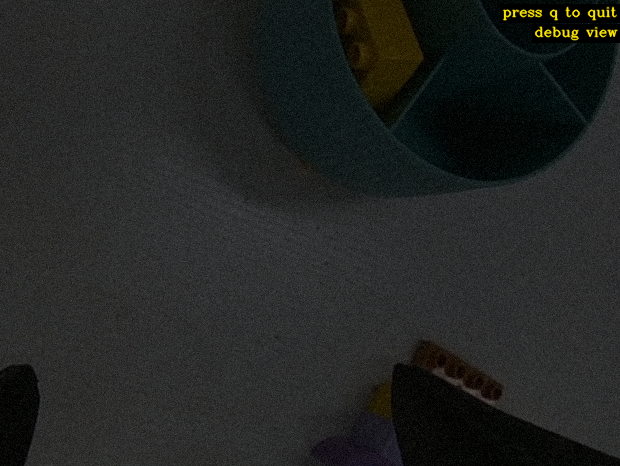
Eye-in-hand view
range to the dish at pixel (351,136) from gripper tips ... 13.9 centimetres.
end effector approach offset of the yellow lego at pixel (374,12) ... 14.2 centimetres.
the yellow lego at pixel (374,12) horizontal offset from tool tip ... Right 5.8 centimetres.
